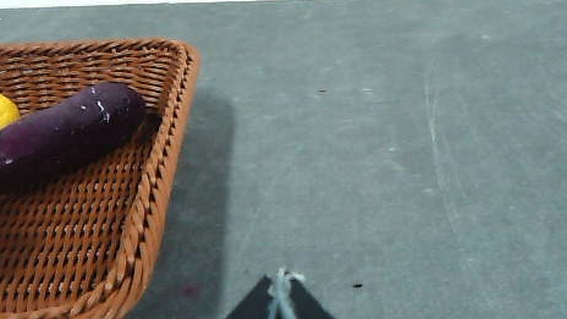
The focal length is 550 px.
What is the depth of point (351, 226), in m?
0.334
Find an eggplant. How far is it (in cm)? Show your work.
Pixel: (56, 139)
Endpoints: (23, 116), (51, 177)
Span in the image = √((51 − 23)² + (177 − 116)²) = 67 px
True span ≈ 3.9 cm
Depth = focal length × true span ÷ span in the image = 550 × 3.9 ÷ 67 = 32.0 cm
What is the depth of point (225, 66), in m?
0.540
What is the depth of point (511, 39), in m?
0.587
